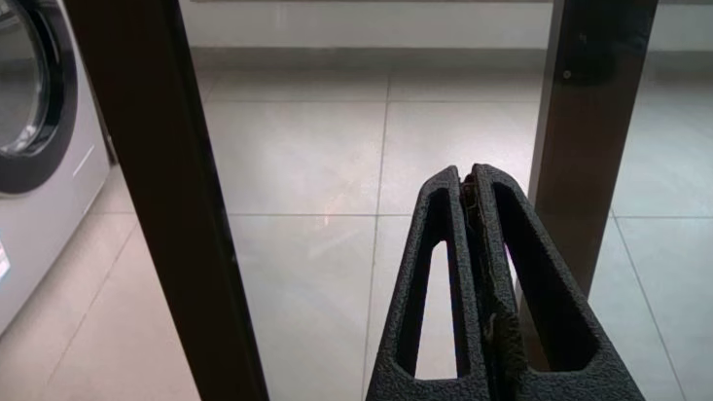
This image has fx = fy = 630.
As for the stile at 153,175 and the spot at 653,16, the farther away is the stile at 153,175.
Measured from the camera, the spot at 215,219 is 668mm away.
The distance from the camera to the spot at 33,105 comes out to 1380mm.
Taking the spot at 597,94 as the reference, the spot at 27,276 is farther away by 838mm.
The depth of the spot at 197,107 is 598mm.
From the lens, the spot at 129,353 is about 1294mm away.
